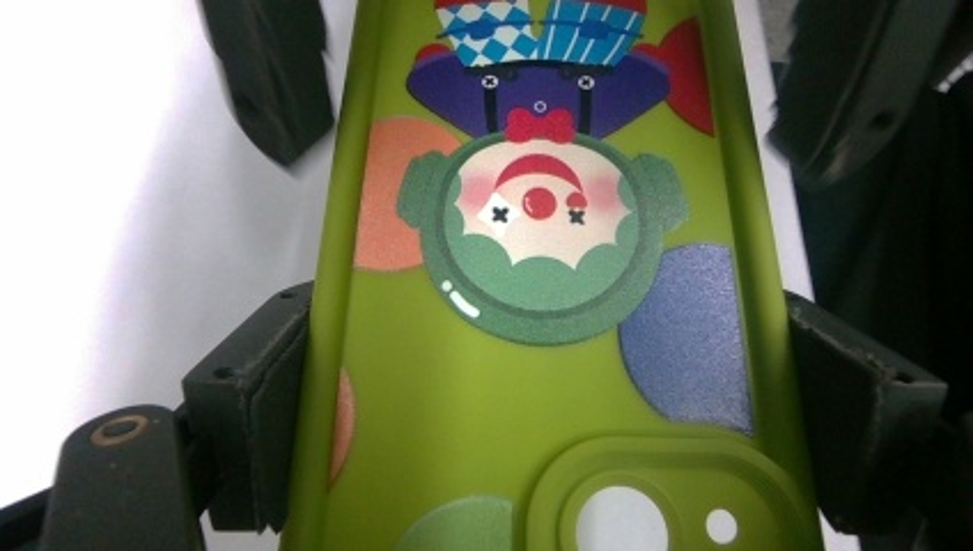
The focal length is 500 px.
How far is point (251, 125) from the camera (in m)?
0.093
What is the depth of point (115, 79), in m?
0.170
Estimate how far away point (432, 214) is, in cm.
7.9
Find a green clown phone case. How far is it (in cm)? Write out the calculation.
Position in the image: (506, 379)
Edges: (315, 275), (779, 275)
Apparent size = 779 - 315 = 464 px
Physical size ≈ 7.0 cm
Depth = focal length × physical size / apparent size = 500 × 7.0 / 464 = 7.5 cm
